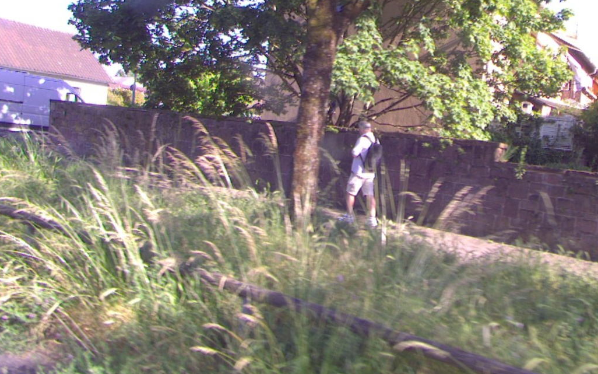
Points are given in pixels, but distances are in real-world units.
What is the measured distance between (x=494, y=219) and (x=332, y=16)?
4.60 metres

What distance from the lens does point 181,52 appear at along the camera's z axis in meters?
15.3

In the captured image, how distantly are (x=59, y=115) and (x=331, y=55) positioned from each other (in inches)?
530

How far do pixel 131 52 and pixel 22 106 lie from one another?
8083 millimetres

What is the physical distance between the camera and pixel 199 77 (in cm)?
1866

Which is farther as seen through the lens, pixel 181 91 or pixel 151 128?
pixel 181 91

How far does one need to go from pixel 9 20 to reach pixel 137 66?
85.1 feet

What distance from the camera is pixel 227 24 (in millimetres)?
11826

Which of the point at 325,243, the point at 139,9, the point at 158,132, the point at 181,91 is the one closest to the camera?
the point at 325,243

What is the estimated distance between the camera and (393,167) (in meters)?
10.5

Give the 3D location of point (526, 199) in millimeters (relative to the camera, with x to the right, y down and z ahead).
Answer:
(3649, 205, 8826)

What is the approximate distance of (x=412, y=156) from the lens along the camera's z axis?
10151 mm

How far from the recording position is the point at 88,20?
1357 centimetres

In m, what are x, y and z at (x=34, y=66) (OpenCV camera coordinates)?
(-15.05, -6.78, 36.10)

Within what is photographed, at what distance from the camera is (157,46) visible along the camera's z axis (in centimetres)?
1637

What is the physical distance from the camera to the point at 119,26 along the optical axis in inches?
518

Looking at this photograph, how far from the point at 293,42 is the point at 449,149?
375cm

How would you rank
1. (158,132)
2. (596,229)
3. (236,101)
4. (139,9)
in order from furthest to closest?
(236,101)
(158,132)
(139,9)
(596,229)

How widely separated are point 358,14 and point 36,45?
119 ft

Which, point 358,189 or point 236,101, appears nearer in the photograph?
point 358,189

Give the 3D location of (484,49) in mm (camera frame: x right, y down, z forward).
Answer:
(4099, -2928, 12163)

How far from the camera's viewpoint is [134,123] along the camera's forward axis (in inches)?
607

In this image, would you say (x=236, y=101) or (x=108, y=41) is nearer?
(x=108, y=41)
